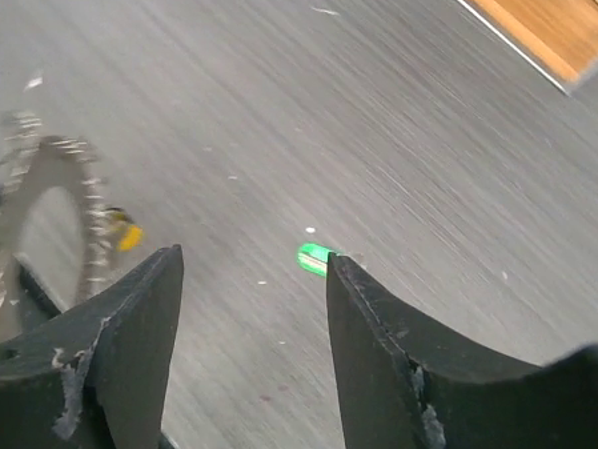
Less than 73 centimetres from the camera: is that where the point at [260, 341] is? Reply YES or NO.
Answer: YES
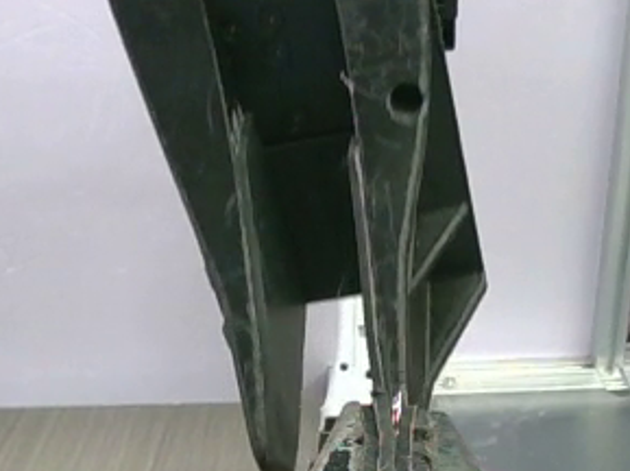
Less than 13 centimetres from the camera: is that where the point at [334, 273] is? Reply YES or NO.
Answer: NO
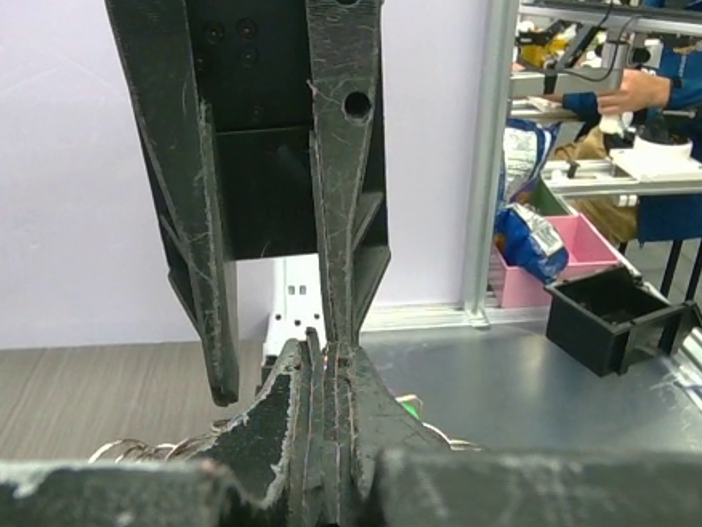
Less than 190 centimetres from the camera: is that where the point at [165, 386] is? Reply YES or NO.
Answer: YES
